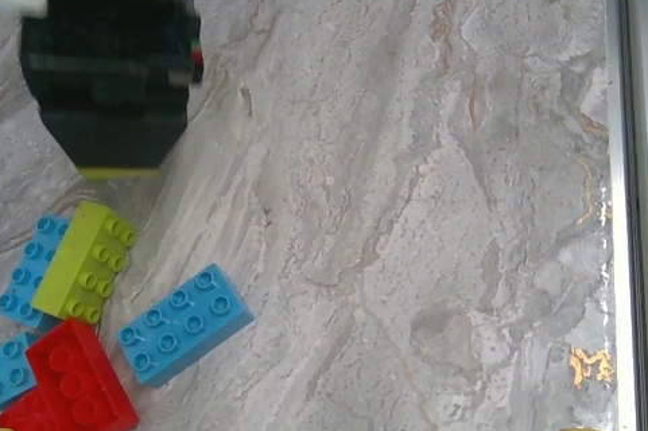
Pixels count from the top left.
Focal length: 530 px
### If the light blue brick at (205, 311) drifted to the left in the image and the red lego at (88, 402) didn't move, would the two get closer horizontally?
yes

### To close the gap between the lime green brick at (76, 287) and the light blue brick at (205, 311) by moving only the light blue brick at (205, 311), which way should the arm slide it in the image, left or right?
left

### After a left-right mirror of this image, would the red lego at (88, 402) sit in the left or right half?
right

